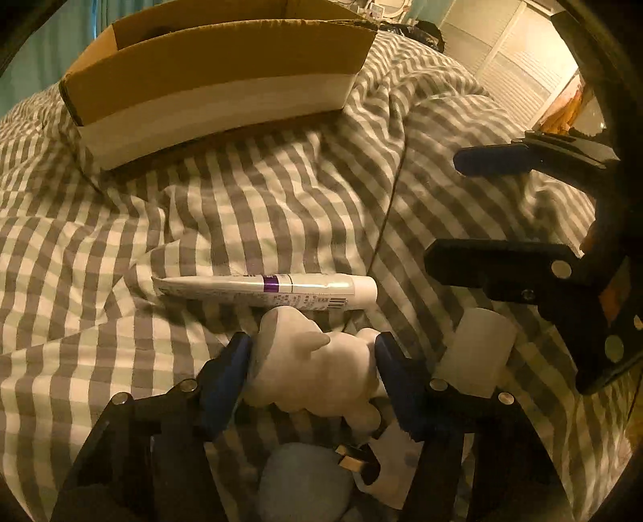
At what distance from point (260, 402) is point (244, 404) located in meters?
0.012

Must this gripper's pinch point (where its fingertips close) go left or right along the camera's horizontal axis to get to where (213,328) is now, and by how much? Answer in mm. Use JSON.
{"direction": "left", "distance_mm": 52}

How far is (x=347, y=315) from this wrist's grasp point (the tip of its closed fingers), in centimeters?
2.2

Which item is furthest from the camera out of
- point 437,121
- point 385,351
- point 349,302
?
point 437,121

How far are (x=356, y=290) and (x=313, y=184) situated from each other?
8.5 centimetres

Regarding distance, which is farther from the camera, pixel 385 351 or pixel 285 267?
pixel 285 267

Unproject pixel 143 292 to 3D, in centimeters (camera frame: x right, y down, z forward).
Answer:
(-8.9, 1.0, 10.5)

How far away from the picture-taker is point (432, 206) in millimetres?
136

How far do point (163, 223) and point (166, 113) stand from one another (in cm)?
7.3

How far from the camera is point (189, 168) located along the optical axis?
0.488ft

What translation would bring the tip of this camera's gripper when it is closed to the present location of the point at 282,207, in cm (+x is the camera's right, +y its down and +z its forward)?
(-1.9, -7.4, 1.3)

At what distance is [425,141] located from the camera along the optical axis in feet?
0.507

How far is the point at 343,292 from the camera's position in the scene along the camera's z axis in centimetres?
12.4

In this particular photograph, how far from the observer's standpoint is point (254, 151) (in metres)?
0.162

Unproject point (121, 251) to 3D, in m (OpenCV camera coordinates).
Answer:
(-0.113, -0.013, 0.112)

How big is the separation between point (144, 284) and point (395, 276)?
139 millimetres

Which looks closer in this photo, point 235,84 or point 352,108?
point 235,84

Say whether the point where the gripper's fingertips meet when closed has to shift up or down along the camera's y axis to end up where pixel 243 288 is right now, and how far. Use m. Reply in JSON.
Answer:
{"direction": "up", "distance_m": 0.027}

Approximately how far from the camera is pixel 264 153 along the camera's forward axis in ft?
0.532

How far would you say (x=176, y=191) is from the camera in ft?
0.441

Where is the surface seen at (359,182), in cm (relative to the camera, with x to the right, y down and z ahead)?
(3.0, -6.2, 15.9)

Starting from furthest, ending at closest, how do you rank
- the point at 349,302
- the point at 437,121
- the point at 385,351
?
the point at 437,121
the point at 349,302
the point at 385,351

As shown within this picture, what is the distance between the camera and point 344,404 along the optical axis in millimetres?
105

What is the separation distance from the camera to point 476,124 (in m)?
0.141

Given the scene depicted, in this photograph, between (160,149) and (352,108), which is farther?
(352,108)

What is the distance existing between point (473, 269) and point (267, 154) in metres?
0.152

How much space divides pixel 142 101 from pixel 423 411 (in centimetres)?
20.2
